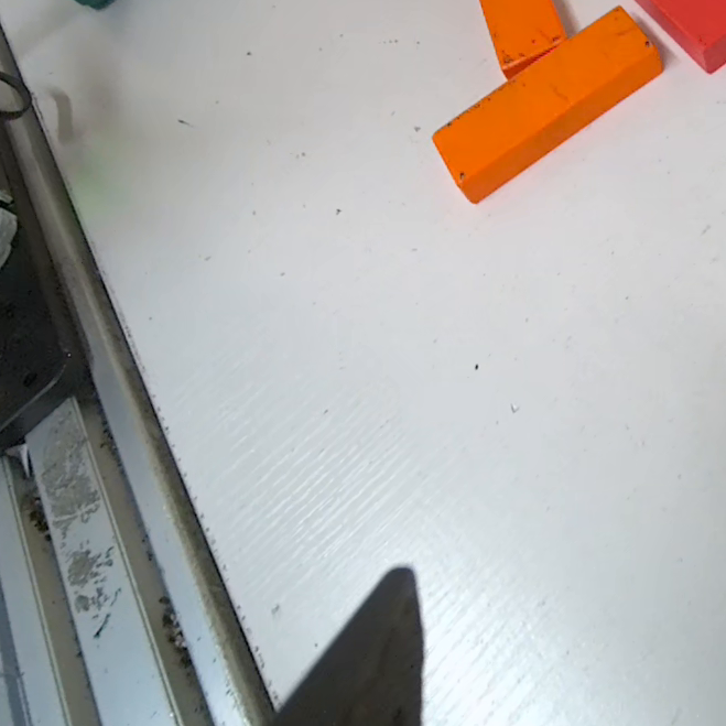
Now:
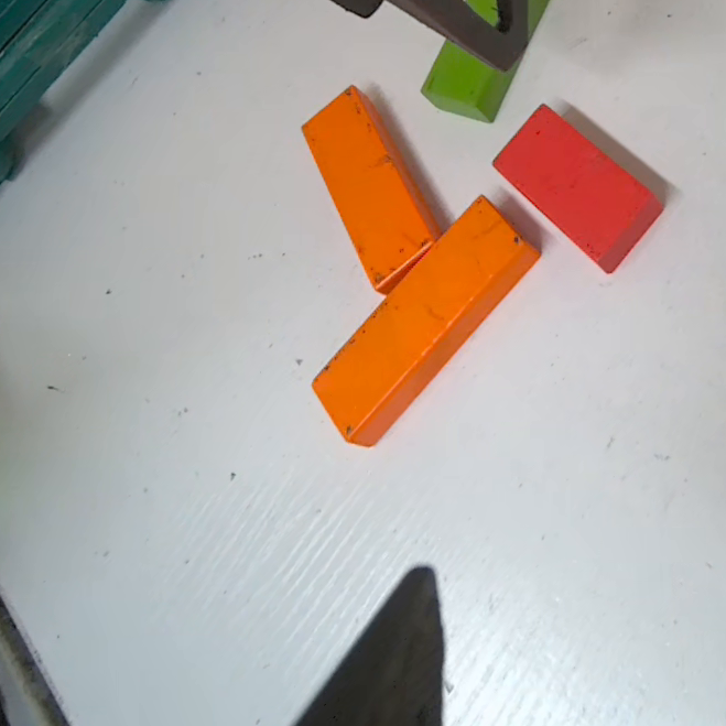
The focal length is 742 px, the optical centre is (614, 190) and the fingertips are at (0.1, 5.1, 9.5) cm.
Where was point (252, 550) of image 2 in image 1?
[347, 273]
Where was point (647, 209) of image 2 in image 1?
out of view
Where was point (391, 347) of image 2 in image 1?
[514, 114]
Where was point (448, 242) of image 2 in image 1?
[580, 40]
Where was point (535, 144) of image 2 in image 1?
out of view
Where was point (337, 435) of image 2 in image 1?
[449, 181]
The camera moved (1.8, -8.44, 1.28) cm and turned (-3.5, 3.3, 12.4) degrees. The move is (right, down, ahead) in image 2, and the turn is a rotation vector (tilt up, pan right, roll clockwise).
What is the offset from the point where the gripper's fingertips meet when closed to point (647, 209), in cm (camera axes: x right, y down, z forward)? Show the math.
In image 1: out of view, so can't triangulate
Depth ≈ 25.6 cm
Right of the camera = (x − centre x) × depth ÷ focal length = (647 − 614) × 25.6 ÷ 742 = 1.1 cm
Down from the camera = (y − centre y) × depth ÷ focal length = (209 − 190) × 25.6 ÷ 742 = 0.7 cm
Offset = (right, down, depth) − fingertips = (1.1, 0.7, 25.6) − (0.1, 5.1, 9.5) = (1.0, -4.4, 16.1) cm
Between the fingers? no
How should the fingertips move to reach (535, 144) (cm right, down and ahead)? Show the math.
In image 1: out of view, so can't triangulate
Depth ≈ 27.4 cm
Right of the camera = (x − centre x) × depth ÷ focal length = (535 − 614) × 27.4 ÷ 742 = -2.9 cm
Down from the camera = (y − centre y) × depth ÷ focal length = (144 − 190) × 27.4 ÷ 742 = -1.7 cm
Offset = (right, down, depth) − fingertips = (-2.9, -1.7, 27.4) − (0.1, 5.1, 9.5) = (-3.0, -6.8, 17.9) cm
Between the fingers? no
